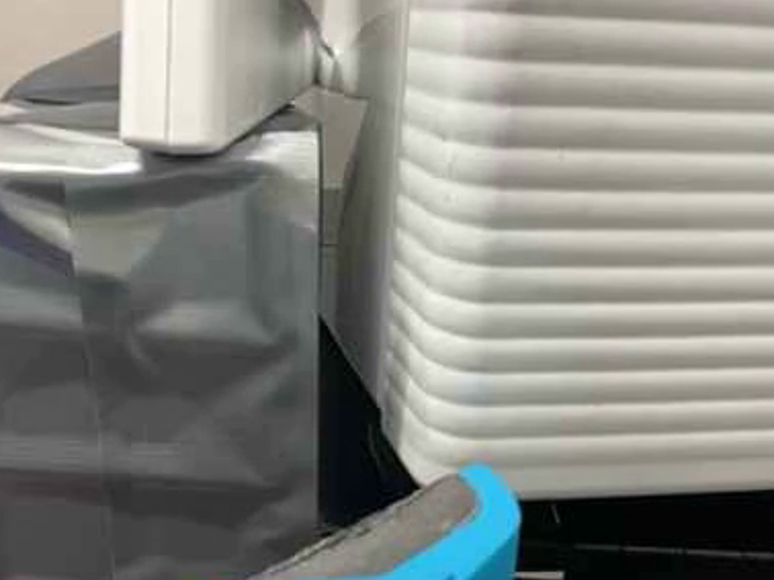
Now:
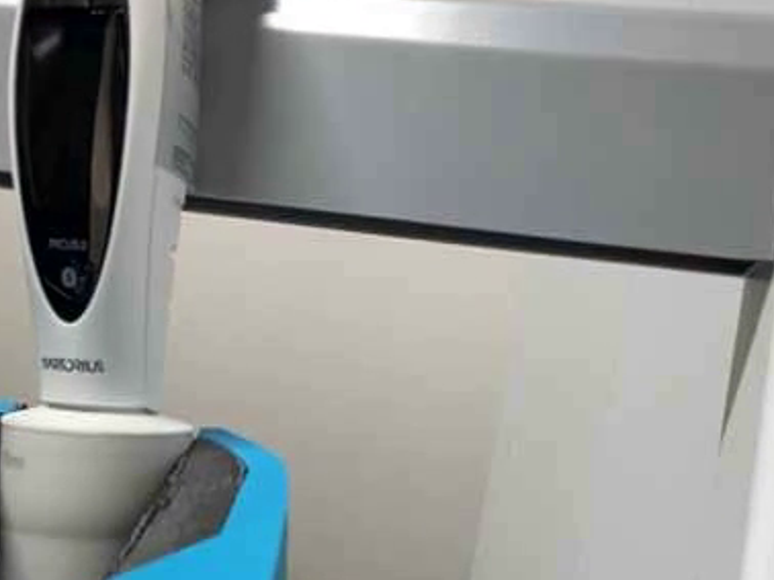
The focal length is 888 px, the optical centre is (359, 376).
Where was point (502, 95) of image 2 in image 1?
out of view
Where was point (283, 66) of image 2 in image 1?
out of view
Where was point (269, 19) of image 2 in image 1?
out of view
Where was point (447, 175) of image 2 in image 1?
out of view
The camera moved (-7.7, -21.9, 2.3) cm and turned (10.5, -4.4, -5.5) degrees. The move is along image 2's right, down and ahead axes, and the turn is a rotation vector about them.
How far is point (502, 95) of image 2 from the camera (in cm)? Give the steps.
Match in image 1: out of view, so can't triangulate
Depth by eye ≈ 18.6 cm
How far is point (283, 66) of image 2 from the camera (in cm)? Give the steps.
Match in image 1: out of view, so can't triangulate
Depth by eye ≈ 19.2 cm
